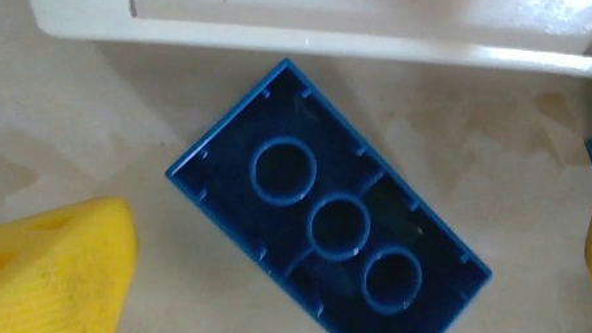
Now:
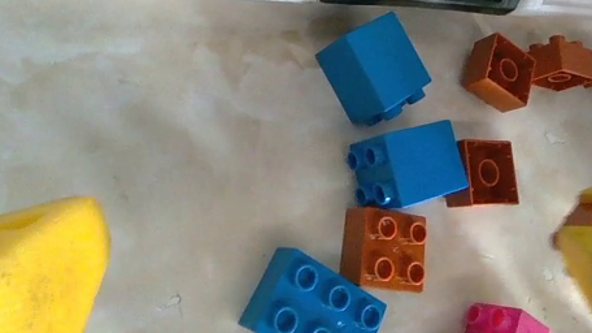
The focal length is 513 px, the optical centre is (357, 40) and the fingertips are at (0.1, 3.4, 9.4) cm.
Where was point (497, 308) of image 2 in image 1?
out of view
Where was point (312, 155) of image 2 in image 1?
[555, 322]
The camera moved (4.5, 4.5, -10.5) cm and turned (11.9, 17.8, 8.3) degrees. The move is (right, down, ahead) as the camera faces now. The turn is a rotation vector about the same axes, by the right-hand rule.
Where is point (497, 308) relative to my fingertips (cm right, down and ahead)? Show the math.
Match in image 1: out of view, so can't triangulate
Depth by eye ≈ 23.0 cm
Right of the camera ≈ 6.4 cm
Down from the camera ≈ 12.2 cm
From the fingertips = (right, down, depth) − fingertips = (6.4, 12.2, 23.0) − (0.1, 3.4, 9.4) = (6.3, 8.8, 13.6) cm
Is that point where the fingertips would close? no
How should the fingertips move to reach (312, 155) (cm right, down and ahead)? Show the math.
Match in image 1: (555, 322)
Lens distortion: small
Corrected for the turn = (555, 322) rotated by (-11.9, -17.8, -8.3) degrees = (449, 424)
Shift in y = 424 − 155 = 269 px
Pixels from centre = 424 − 40 = 384 px
Depth = (focal length × move down − pixels from centre × move ahead) ÷ shift = (513 × 4.5 − 384 × (-10.5)) ÷ 269 = (2308.5 − (-4032)) ÷ 269 = 6340.5 ÷ 269 = 23.6 cm
Right of the camera = (x − centre x) × depth ÷ focal length = (312 − 357) × 23.6 ÷ 513 = -2.1 cm
Down from the camera = (y − centre y) × depth ÷ focal length = (155 − 40) × 23.6 ÷ 513 = 5.3 cm
From the fingertips = (right, down, depth) − fingertips = (-2.1, 5.3, 23.6) − (0.1, 3.4, 9.4) = (-2.2, 1.9, 14.2) cm
Is that point where the fingertips would close? no
